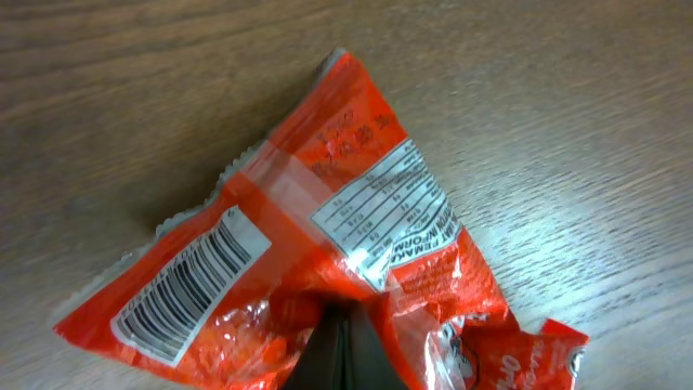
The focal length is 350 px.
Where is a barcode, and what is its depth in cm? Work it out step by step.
Location: (157, 324)
Edge pixels: (137, 349), (257, 229)
Apparent size = √((257 − 137)² + (349 − 229)²) = 170 px
Real size ≈ 4.3 cm
Depth = focal length × real size ÷ apparent size = 350 × 4.3 ÷ 170 = 8.9 cm
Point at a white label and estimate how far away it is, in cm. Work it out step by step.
Location: (388, 221)
Edge pixels: (359, 177), (420, 256)
Apparent size = √((420 − 359)² + (256 − 177)²) = 100 px
Real size ≈ 2.8 cm
Depth = focal length × real size ÷ apparent size = 350 × 2.8 ÷ 100 = 9.8 cm
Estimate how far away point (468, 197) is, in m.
0.134
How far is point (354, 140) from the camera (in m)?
0.101
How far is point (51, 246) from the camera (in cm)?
10.9
